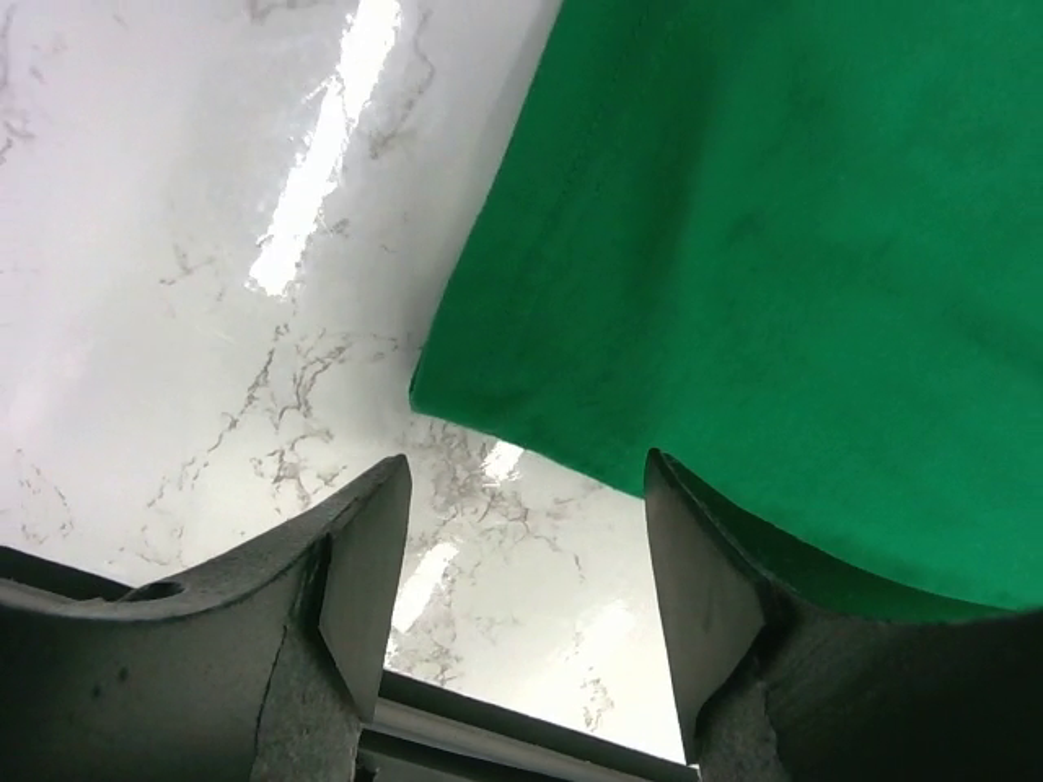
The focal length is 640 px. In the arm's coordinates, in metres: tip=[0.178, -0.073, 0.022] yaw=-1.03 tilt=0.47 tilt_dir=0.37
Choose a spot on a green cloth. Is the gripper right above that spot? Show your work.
Green cloth: pixel (752, 259)
Where the gripper would land: (519, 446)
Gap right in the image ~ 0.053 m
Gap up in the image ~ 0.046 m
Image right, in the arm's axes = (cos(yaw), sin(yaw)) = (cos(-1.03), sin(-1.03)) = (0.515, -0.857)
Image up, in the arm's axes = (-sin(yaw), cos(yaw)) = (0.857, 0.515)
Move = gap right * image right + gap up * image up = 0.053 * (0.515, -0.857) + 0.046 * (0.857, 0.515) = (0.067, -0.022) m
New position = tip + move = (0.178, -0.073) + (0.067, -0.022) = (0.245, -0.095) m
Distance to move = sqrt(0.067**2 + (-0.022)**2) = 0.071 m
Lined up (within 0.02 m)? 0.071 >= 0.02, so no
